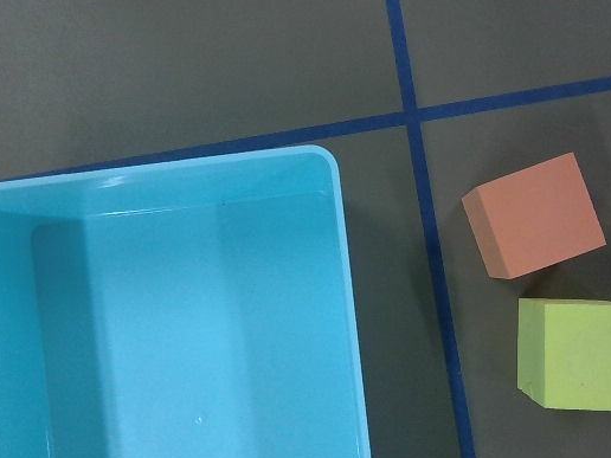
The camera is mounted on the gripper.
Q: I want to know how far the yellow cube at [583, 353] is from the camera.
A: Approx. 33.3 cm.
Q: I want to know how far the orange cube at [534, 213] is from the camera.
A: Approx. 33.5 cm.
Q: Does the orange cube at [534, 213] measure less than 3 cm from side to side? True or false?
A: False.
